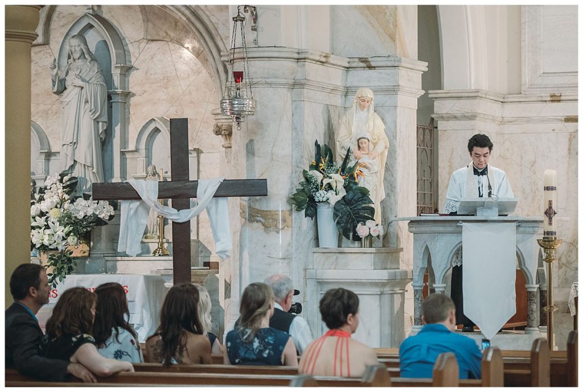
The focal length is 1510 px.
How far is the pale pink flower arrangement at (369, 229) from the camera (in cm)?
1352.1
